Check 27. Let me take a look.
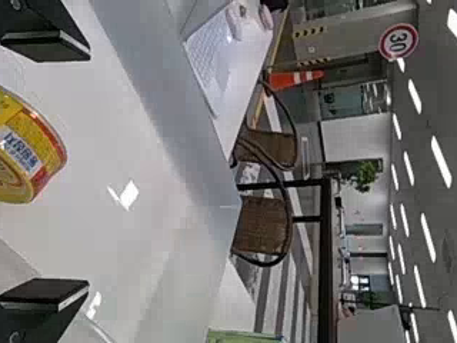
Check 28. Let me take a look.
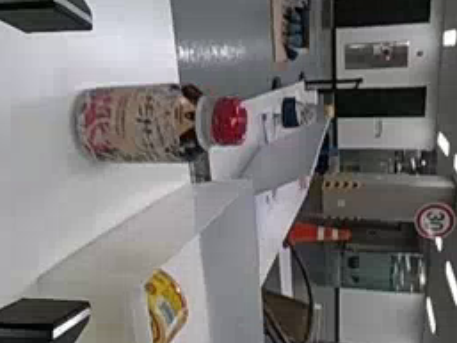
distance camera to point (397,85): 362 inches
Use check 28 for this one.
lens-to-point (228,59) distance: 126 inches
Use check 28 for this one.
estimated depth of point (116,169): 15 inches
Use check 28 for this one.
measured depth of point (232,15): 127 inches
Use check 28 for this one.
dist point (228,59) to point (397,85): 293 inches
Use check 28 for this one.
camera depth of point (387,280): 374 inches
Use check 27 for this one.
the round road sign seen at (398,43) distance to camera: 157 inches
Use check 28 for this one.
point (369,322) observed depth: 364 inches
